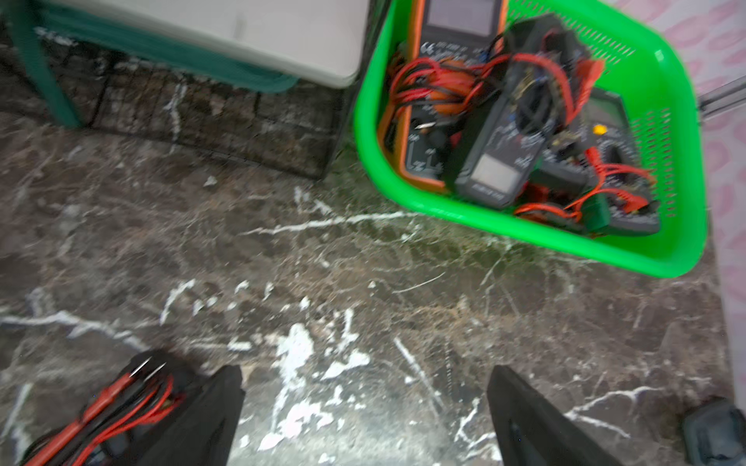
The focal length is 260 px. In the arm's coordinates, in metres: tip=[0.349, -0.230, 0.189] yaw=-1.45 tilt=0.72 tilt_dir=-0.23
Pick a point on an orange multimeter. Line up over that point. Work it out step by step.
Orange multimeter: pixel (454, 28)
Spot straight below the gripper: (313, 323)
Offset right in the image ≈ 0.094 m
Offset up in the image ≈ 0.229 m
Image right, in the arm's axes = (cos(yaw), sin(yaw)) = (cos(-1.45), sin(-1.45)) = (0.121, -0.993)
Image up, in the arm's axes = (-sin(yaw), cos(yaw)) = (0.993, 0.121)
Move = offset right × image right + offset up × image up = 0.094 × (0.121, -0.993) + 0.229 × (0.993, 0.121) = (0.239, -0.066) m
Target = tip + move = (0.349, -0.230) + (0.239, -0.066) = (0.588, -0.296) m
Length of the move = √(0.239² + (-0.066)²) = 0.248 m
Already lined up (within 0.02 m)? 0.248 ≥ 0.02, so no
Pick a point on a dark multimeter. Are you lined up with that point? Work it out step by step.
Dark multimeter: pixel (607, 219)
Spot straight below the gripper: (313, 323)
Offset right in the image ≈ 0.265 m
Offset up in the image ≈ 0.092 m
Image right, in the arm's axes = (cos(yaw), sin(yaw)) = (cos(-1.45), sin(-1.45)) = (0.121, -0.993)
Image up, in the arm's axes = (-sin(yaw), cos(yaw)) = (0.993, 0.121)
Move = offset right × image right + offset up × image up = 0.265 × (0.121, -0.993) + 0.092 × (0.993, 0.121) = (0.123, -0.252) m
Target = tip + move = (0.349, -0.230) + (0.123, -0.252) = (0.472, -0.482) m
Length of the move = √(0.123² + (-0.252)²) = 0.280 m
Lined up (within 0.02 m)? 0.280 ≥ 0.02, so no
